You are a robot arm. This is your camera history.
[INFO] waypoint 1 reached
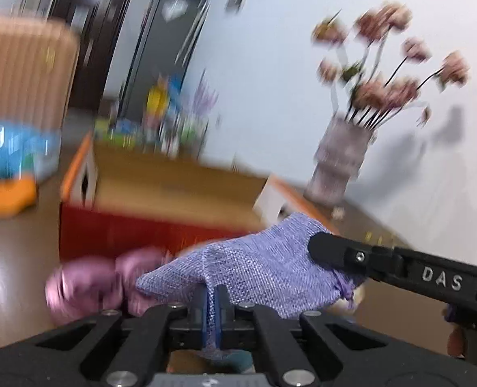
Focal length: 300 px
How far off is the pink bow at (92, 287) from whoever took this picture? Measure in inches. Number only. 7.5
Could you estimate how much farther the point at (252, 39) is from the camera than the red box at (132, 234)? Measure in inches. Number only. 60.3
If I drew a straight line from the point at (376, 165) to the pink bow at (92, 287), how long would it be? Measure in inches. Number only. 37.1
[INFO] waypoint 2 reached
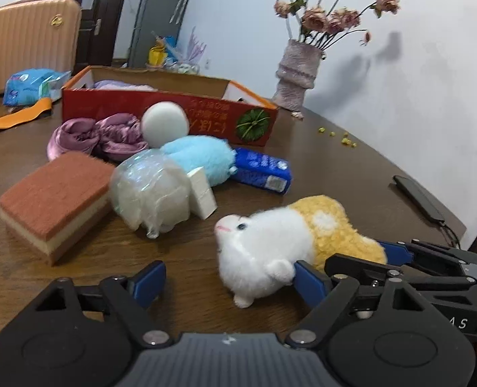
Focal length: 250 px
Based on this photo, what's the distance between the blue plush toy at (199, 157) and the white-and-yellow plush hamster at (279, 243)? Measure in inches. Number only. 5.6
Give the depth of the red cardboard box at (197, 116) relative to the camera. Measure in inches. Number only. 14.0
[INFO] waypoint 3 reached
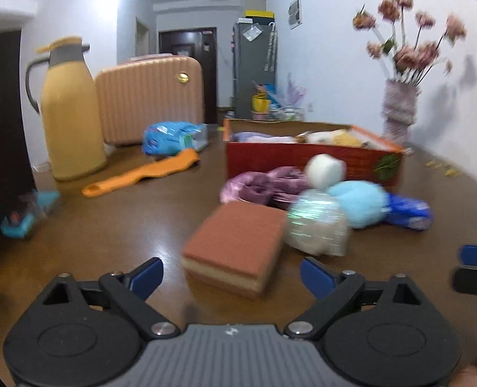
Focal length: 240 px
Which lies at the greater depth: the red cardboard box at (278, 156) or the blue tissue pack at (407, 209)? red cardboard box
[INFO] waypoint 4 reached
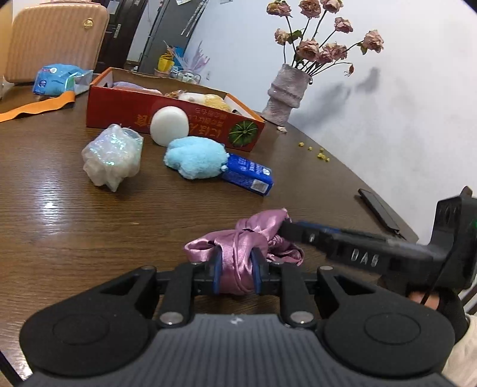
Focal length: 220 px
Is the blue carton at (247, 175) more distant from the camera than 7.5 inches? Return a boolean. True
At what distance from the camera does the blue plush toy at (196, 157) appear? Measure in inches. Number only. 10.9
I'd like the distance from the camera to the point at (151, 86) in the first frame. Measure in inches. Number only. 114.5
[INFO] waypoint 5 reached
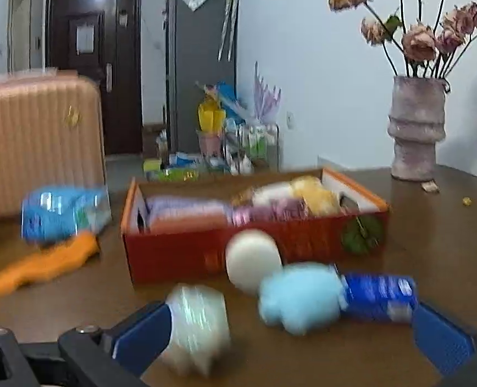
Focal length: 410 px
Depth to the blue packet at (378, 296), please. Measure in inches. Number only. 14.9
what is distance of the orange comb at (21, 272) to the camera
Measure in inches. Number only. 19.2
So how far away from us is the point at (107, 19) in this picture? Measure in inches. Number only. 175.2
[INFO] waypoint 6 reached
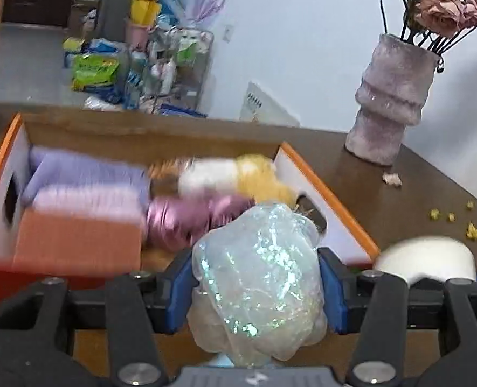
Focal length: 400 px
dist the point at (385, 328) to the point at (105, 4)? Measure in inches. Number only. 124.0
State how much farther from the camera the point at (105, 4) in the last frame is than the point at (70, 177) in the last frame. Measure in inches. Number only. 90.6
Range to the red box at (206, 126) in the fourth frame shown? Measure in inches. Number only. 14.9
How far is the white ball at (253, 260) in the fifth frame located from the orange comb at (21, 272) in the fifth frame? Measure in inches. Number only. 12.4
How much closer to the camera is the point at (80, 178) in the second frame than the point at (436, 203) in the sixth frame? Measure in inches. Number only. 19.1
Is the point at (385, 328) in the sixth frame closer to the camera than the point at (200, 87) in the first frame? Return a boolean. True
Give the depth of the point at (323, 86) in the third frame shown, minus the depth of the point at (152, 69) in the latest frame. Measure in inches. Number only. -21.7
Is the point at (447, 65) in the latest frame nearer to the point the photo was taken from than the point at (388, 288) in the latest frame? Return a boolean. False
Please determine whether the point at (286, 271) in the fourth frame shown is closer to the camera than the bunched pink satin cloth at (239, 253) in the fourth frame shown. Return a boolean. True
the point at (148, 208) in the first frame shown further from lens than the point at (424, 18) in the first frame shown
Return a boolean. False
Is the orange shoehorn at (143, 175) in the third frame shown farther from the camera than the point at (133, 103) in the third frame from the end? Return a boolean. True
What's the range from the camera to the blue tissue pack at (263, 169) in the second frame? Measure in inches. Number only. 11.5
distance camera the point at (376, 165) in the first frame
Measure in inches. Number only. 36.6
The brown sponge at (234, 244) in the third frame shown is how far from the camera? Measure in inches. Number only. 7.6
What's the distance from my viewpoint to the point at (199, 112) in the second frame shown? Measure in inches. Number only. 13.9
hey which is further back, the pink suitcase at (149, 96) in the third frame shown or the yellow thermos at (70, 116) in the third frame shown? pink suitcase
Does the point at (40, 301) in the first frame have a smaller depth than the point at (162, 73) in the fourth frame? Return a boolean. True
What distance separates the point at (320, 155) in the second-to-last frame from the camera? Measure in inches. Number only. 76.0
